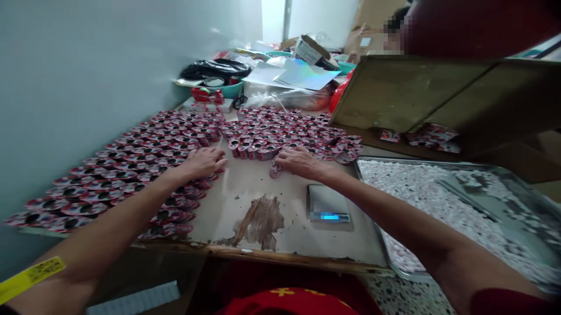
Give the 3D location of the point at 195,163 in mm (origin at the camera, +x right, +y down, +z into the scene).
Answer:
(-208, 22, 352)

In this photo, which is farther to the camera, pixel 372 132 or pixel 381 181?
pixel 372 132

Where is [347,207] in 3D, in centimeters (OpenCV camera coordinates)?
(20.2, 19.1, 38.8)

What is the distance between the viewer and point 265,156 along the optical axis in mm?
475

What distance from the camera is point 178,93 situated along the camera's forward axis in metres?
0.677

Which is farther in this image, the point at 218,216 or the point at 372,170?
the point at 372,170

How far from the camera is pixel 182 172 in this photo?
309 millimetres

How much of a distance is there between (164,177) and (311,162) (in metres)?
0.331

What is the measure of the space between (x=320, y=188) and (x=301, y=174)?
5.19 inches

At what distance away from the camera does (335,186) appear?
0.297 meters

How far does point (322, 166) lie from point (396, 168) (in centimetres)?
35.6

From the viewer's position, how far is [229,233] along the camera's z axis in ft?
1.116

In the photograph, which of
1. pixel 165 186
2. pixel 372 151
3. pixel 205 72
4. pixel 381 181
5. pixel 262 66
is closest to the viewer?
pixel 165 186

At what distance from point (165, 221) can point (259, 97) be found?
71.5cm

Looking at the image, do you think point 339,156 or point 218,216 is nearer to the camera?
point 218,216

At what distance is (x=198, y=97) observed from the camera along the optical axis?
643 millimetres

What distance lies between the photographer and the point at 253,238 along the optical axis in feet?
1.100

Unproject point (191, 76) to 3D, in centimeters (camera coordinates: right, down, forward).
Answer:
(-43.5, -54.9, 69.8)

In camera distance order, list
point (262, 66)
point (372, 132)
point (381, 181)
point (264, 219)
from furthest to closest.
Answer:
point (262, 66) → point (372, 132) → point (381, 181) → point (264, 219)

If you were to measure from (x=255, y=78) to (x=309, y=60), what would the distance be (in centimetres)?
45.9

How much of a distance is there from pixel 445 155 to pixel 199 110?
1.152 metres

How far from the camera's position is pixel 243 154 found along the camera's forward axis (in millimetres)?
471

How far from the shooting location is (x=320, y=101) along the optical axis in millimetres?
743
